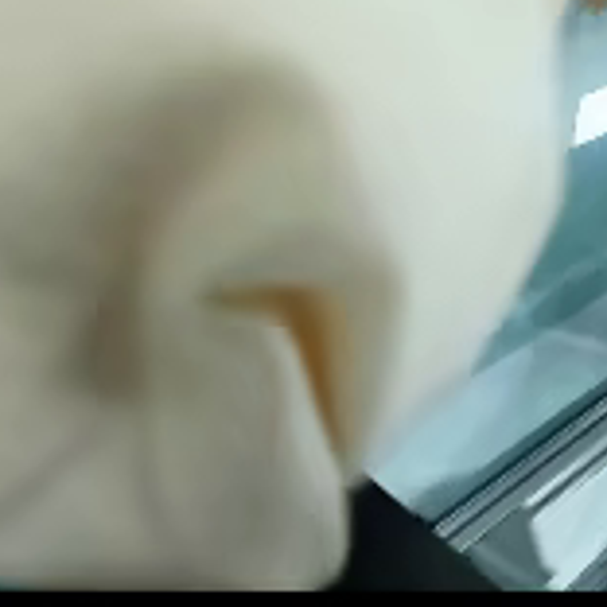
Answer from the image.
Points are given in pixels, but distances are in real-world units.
As the crow flies, point (597,157) to point (441,496) is 5.3 inches.
The camera sees point (410,433) at a depth of 12.5 inches.
The image puts point (523,289) at a depth of 13.2 inches.
